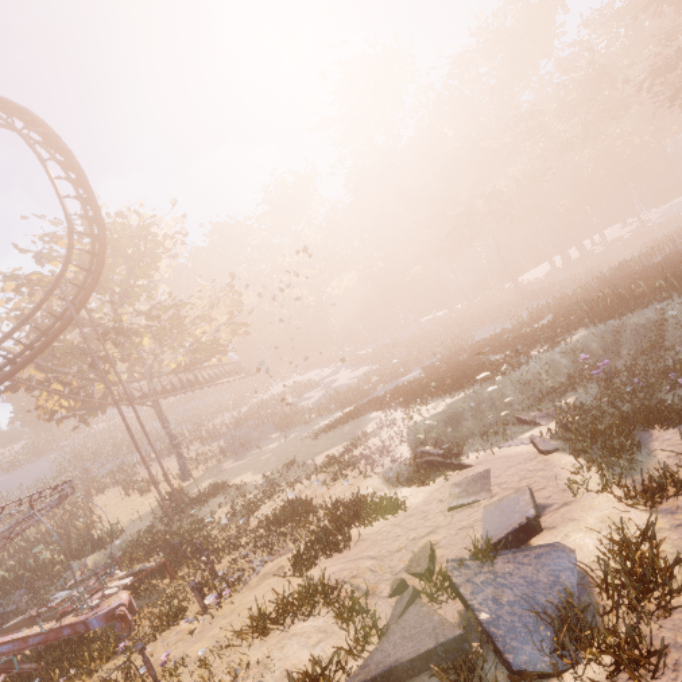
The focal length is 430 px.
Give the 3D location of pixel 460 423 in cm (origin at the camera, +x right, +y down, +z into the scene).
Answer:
(421, 294, 1483)

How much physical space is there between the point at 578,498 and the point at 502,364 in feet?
35.0

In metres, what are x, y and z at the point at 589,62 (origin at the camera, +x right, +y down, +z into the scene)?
(26.68, -29.61, 46.47)

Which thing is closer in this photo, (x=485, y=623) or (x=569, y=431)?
(x=485, y=623)

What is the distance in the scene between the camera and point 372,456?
14724 millimetres

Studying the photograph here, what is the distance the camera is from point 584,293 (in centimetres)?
3150

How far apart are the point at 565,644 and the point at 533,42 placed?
71.8m

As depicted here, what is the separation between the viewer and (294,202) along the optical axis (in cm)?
6041

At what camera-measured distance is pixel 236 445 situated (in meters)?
36.0

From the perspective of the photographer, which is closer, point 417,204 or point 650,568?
point 650,568

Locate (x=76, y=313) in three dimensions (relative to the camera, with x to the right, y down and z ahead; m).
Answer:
(-12.35, -1.22, 20.93)

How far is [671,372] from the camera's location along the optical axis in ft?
36.3

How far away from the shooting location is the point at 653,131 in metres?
59.0

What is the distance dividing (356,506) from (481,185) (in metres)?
49.4

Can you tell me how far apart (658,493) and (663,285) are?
12592 mm

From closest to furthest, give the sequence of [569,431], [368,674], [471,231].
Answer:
1. [368,674]
2. [569,431]
3. [471,231]

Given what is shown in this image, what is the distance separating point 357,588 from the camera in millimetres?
7625

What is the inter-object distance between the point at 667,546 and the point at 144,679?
333 inches

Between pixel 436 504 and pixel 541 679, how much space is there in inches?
226

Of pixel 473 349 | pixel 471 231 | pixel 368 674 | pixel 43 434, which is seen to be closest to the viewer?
pixel 368 674

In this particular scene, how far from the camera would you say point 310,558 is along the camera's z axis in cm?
986

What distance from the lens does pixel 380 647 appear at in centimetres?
562

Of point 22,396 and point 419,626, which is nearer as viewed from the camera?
point 419,626
